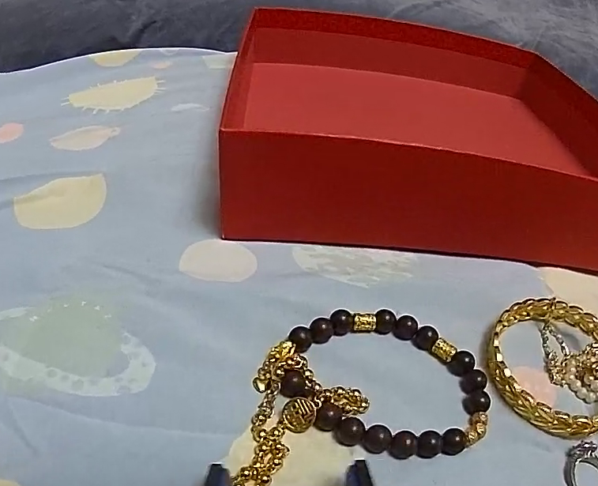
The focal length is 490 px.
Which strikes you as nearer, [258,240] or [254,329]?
[254,329]

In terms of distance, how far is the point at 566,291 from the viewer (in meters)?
0.20

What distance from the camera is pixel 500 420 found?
142 millimetres

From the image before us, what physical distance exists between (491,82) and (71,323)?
380 mm

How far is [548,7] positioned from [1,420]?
126.1cm

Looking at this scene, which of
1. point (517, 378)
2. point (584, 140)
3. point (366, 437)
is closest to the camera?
point (366, 437)

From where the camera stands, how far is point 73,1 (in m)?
0.73

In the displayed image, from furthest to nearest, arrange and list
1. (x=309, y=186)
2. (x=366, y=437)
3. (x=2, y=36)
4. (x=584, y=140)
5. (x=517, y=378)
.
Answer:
(x=2, y=36)
(x=584, y=140)
(x=309, y=186)
(x=517, y=378)
(x=366, y=437)

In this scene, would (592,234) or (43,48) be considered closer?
(592,234)

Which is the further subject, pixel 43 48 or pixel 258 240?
pixel 43 48

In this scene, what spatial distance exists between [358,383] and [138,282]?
0.09 meters

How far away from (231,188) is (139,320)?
60 mm

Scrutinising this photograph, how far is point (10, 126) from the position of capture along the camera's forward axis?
275 millimetres

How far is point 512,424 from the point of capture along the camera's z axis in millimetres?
142

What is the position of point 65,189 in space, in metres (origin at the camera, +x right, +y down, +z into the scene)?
(-0.111, -0.031, 0.219)

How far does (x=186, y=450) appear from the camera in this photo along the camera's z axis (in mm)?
124

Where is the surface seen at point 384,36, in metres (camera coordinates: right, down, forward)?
(0.067, -0.171, 0.371)

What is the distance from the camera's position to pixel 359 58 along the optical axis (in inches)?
15.05

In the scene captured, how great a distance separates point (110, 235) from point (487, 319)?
155mm

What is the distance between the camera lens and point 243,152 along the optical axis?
17.5 centimetres

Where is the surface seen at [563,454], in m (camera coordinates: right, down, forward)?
(0.089, 0.065, 0.134)

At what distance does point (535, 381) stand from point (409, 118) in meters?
0.21

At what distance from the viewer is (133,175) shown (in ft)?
0.76
